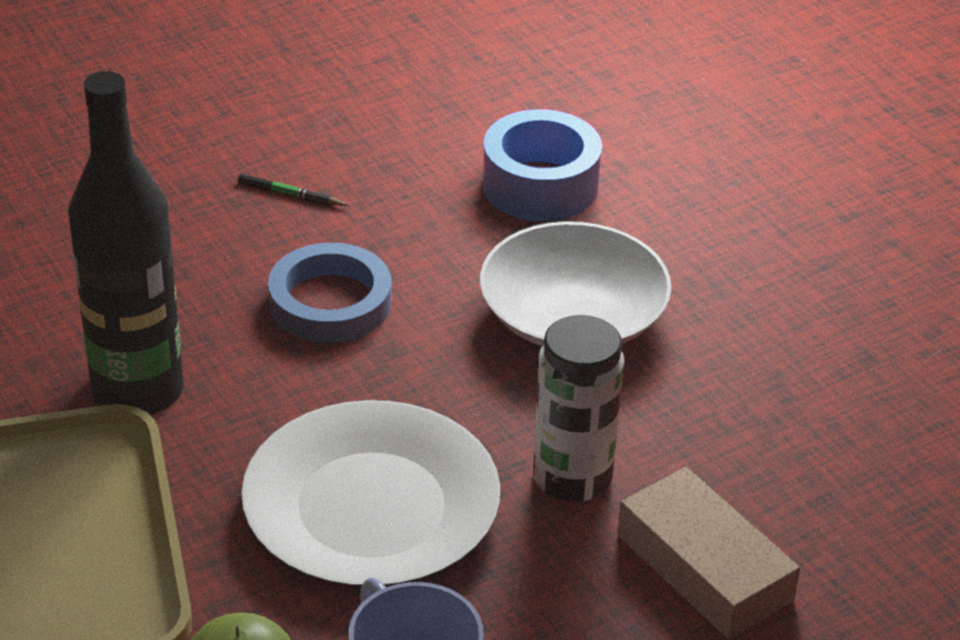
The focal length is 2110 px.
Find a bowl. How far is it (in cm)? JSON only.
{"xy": [574, 279], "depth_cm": 185.4}
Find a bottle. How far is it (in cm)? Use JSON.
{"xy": [124, 263], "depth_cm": 160.9}
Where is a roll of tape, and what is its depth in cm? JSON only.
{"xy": [538, 184], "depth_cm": 189.5}
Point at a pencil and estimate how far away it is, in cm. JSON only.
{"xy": [289, 190], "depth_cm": 193.5}
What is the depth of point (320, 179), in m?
1.961
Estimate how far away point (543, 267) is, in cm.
185.4
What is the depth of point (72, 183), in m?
1.947
